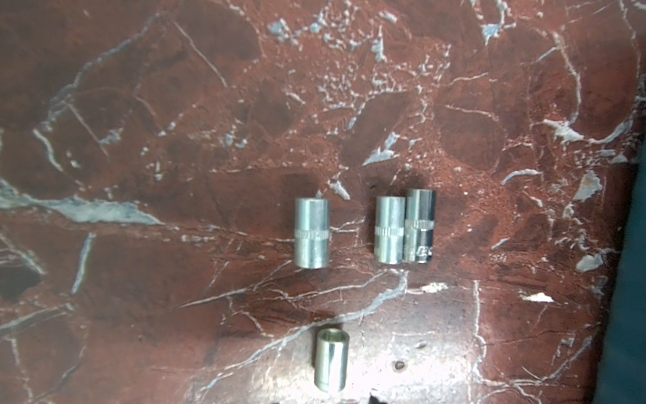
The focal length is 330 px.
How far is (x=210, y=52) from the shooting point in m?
0.12

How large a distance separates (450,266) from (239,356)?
3.64 inches

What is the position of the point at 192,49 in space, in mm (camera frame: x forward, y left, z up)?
(120, 45, 49)

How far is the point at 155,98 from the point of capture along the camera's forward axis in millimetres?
120

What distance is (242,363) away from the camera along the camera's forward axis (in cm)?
12.7

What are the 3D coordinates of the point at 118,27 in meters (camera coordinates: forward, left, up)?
(0.117, 0.069, 0.054)

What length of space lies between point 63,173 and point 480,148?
6.11 inches

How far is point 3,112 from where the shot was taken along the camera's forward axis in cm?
11.4

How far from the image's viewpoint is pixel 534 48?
13.6 centimetres

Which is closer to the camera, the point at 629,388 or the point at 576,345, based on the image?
the point at 629,388

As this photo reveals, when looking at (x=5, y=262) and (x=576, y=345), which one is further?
(x=576, y=345)

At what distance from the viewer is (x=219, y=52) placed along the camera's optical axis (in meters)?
0.12

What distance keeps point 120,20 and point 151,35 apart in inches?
0.41

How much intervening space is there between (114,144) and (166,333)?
6.7 centimetres

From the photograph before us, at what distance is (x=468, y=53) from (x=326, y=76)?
0.06m

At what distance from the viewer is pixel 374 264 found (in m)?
0.13

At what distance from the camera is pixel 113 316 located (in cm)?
12.1

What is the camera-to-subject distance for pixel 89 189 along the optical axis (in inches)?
4.65

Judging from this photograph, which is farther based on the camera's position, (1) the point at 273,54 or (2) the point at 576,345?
(2) the point at 576,345

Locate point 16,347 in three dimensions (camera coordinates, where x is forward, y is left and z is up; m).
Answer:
(0.117, 0.111, -0.050)
